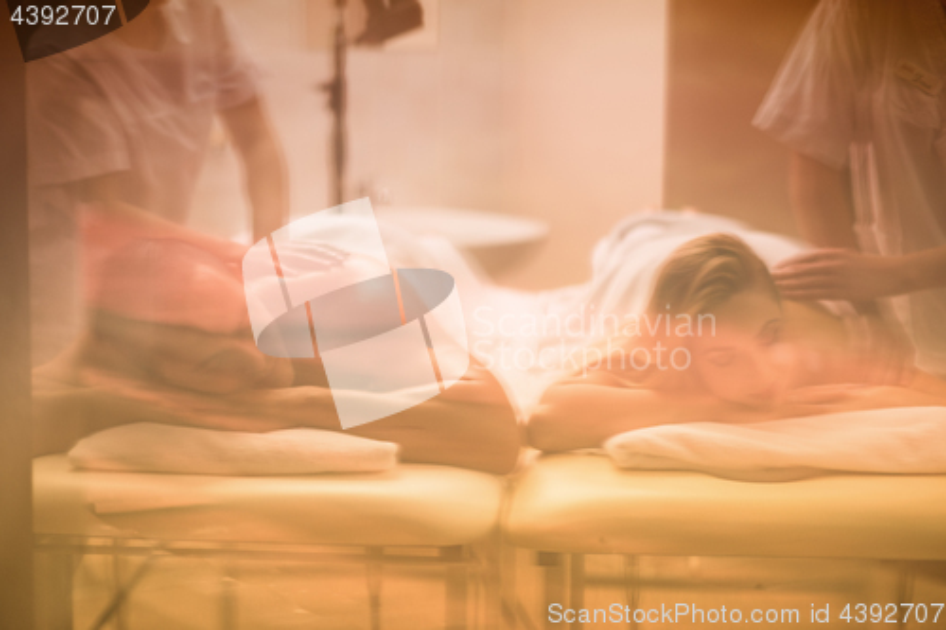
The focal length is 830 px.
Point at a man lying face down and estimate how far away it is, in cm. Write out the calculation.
Pixel: (224, 371)
Endpoints: (84, 337), (515, 428)
Span in the image = sqrt((515 - 84)**2 + (428 - 337)**2) = 441 px
Actual span ~ 65.1 cm
Depth = focal length * actual span / span in the image = 830 * 65.1 / 441 = 122.5 cm
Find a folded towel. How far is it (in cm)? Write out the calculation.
Pixel: (227, 453)
Endpoints: (72, 449), (394, 453)
Span in the image = sqrt((394 - 72)**2 + (453 - 449)**2) = 322 px
Actual span ~ 47.3 cm
Depth = focal length * actual span / span in the image = 830 * 47.3 / 322 = 121.9 cm
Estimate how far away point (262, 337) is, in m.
1.221
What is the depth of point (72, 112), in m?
1.228
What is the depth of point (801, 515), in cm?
119.5
